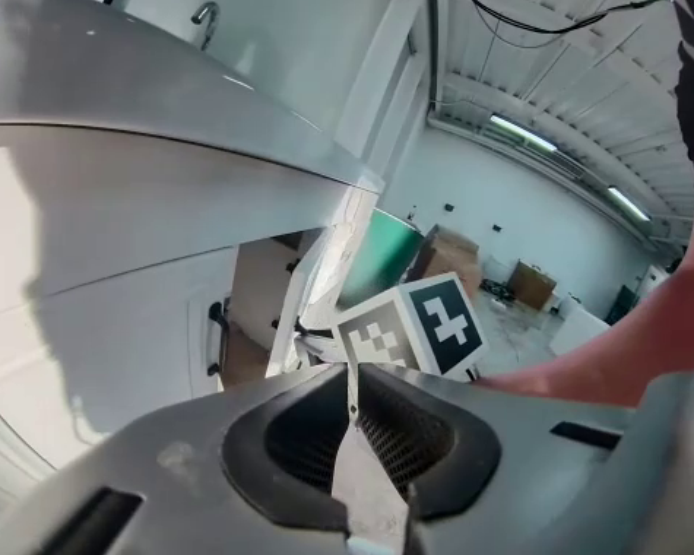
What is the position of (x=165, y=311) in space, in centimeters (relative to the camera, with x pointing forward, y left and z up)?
(16.2, 15.8, -3.3)

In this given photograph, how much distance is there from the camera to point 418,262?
7.894 feet

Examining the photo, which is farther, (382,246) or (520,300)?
(520,300)

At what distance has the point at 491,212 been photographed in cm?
389.8

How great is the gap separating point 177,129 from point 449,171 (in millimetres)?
4876

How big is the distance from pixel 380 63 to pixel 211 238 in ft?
6.380

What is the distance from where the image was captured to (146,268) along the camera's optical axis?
127mm

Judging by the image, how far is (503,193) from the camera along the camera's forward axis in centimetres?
370.4

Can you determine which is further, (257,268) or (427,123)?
(427,123)

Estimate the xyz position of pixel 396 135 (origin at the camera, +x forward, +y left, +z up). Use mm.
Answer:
(2253, -591, 1671)

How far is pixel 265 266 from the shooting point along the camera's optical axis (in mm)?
540

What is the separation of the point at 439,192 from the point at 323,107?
145.70 inches

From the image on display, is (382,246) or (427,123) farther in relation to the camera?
(427,123)

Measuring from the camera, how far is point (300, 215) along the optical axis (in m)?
0.307

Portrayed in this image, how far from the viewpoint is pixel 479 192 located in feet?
12.658

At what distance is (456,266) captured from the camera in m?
1.919

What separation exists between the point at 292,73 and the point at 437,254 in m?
1.766

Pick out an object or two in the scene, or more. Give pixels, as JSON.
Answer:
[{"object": "door", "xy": [303, 286]}]
